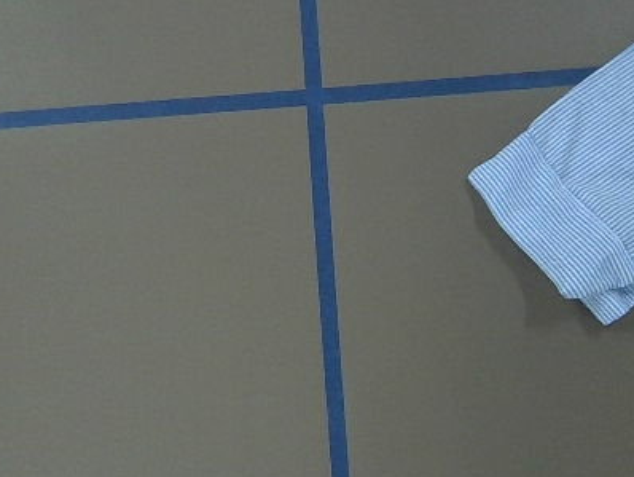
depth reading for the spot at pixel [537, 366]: 418 millimeters
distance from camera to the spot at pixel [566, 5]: 437 millimeters
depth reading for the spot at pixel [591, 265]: 405 millimeters
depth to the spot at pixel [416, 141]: 434 millimeters
